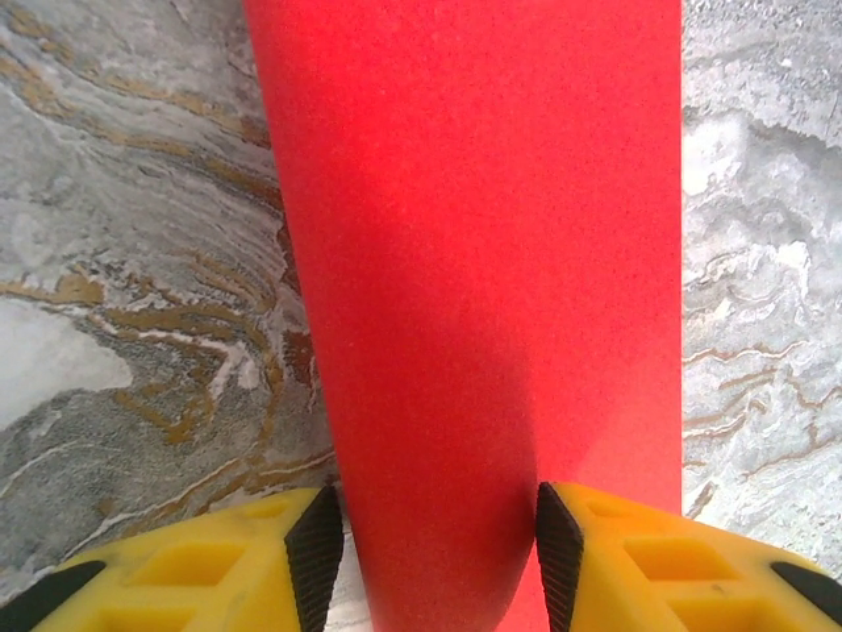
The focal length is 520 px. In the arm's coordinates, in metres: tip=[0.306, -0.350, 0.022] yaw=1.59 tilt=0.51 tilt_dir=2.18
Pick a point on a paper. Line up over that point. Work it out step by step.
Paper: pixel (474, 263)
Spot straight below the gripper: (434, 511)
Error right in the image ≈ 0.007 m
Error up in the image ≈ 0.044 m
Image right, in the arm's axes = (cos(yaw), sin(yaw)) = (cos(1.59), sin(1.59)) = (-0.019, 1.000)
Image up, in the arm's axes = (-sin(yaw), cos(yaw)) = (-1.000, -0.019)
Move = error right · image right + error up · image up = 0.007 · (-0.019, 1.000) + 0.044 · (-1.000, -0.019) = (-0.044, 0.006) m
Target = tip + move = (0.306, -0.350) + (-0.044, 0.006) = (0.262, -0.344) m
Distance to move = √((-0.044)² + 0.006²) = 0.044 m
Lined up already (within 0.02 m)? 0.044 ≥ 0.02, so no
